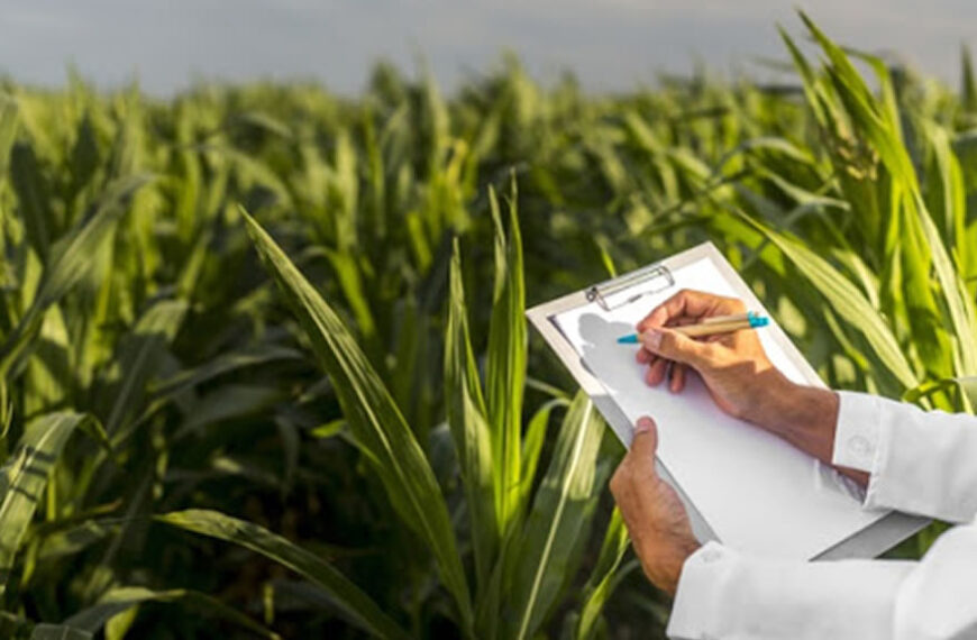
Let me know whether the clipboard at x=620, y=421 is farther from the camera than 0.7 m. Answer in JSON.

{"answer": true}

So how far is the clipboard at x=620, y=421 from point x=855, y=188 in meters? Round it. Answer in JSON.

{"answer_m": 0.7}

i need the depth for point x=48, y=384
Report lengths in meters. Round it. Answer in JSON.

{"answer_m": 2.3}

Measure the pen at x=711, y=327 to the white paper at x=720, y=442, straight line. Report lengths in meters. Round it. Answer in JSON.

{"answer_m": 0.1}

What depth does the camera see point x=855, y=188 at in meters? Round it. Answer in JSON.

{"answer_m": 2.3}

